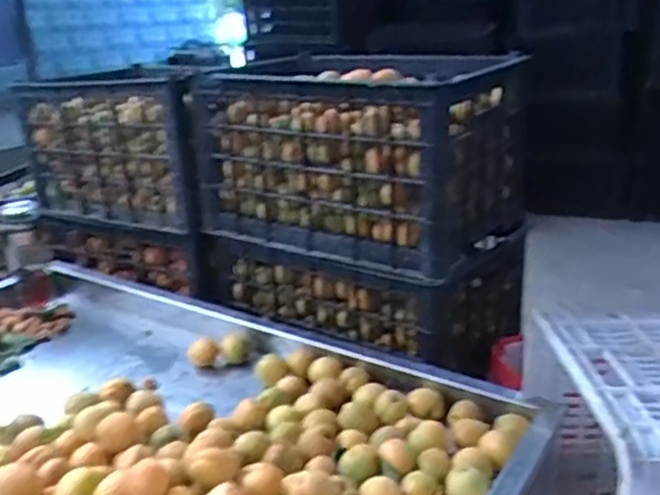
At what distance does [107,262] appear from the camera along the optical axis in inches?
54.53

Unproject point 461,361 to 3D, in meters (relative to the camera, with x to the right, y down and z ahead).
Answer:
(0.209, 0.182, 1.048)

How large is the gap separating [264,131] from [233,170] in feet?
0.340

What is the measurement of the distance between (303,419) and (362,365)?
15.0cm

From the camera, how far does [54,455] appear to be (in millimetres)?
783

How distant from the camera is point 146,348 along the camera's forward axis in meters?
1.115

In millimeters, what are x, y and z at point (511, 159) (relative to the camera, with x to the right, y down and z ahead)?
(331, -161, 1202)

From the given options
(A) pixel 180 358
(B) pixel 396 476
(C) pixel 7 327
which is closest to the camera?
(B) pixel 396 476

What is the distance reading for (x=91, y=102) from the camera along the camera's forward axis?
123.6cm

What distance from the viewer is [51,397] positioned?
101.6 centimetres

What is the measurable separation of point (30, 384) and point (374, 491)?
2.063 ft

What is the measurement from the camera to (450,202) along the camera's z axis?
949 millimetres

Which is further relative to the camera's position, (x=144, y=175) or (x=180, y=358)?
(x=144, y=175)

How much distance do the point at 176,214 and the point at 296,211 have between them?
271mm

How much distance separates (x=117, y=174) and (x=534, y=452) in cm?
90.5

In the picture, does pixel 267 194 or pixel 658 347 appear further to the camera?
pixel 267 194

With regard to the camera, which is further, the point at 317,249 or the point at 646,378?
the point at 317,249

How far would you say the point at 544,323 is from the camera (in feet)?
2.963

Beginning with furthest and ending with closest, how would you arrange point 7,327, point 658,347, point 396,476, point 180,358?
point 7,327, point 180,358, point 658,347, point 396,476

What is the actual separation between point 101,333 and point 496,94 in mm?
799

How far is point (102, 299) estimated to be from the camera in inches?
50.92

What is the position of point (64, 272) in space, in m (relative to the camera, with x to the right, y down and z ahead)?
(-0.524, 0.050, 1.300)

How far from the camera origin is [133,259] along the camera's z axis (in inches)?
52.42
